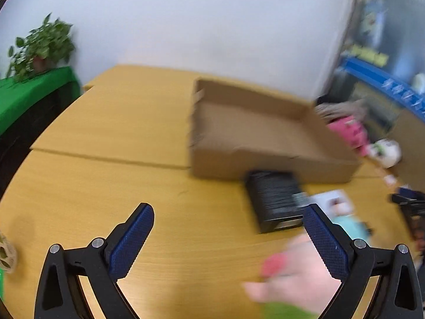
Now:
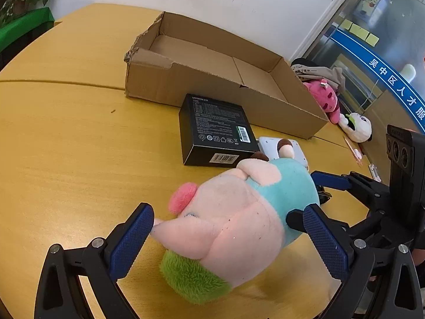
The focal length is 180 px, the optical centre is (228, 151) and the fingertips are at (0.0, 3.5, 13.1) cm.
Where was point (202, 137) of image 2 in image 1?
[272, 212]
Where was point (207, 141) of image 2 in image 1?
[276, 215]
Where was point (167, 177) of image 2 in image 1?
[247, 247]
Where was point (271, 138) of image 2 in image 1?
[320, 195]
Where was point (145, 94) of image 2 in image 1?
[209, 172]
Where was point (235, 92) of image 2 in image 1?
[286, 162]
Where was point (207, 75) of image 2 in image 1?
[266, 156]
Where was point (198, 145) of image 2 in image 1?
[271, 220]
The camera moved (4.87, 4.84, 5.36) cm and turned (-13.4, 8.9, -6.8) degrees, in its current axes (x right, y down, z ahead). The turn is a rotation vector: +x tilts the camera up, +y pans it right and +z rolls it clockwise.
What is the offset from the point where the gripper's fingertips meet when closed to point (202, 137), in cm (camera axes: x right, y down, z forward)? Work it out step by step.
Same point in image 1: (272, 212)
Lens distortion: too large to triangulate
Depth by eye ≈ 21.9 cm
Right of the camera = (x - centre x) · depth / focal length = (202 - 228) · 21.9 / 180 = -3.2 cm
Down from the camera = (y - centre y) · depth / focal length = (137 - 151) · 21.9 / 180 = -1.7 cm
From the fingertips = (right, down, depth) - fingertips = (-3.2, -1.7, 21.9) - (0.0, 3.5, 13.1) = (-3.2, -5.2, 8.8) cm
Would the fingertips close on that exact spot? no
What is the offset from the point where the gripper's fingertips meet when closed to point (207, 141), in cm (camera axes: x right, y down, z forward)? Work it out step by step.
Same point in image 1: (276, 215)
Lens distortion: too large to triangulate
Depth by eye ≈ 21.9 cm
Right of the camera = (x - centre x) · depth / focal length = (207 - 228) · 21.9 / 180 = -2.6 cm
Down from the camera = (y - centre y) · depth / focal length = (141 - 151) · 21.9 / 180 = -1.2 cm
From the fingertips = (right, down, depth) - fingertips = (-2.6, -1.2, 21.9) - (0.0, 3.5, 13.1) = (-2.6, -4.7, 8.8) cm
Would the fingertips close on that exact spot? no
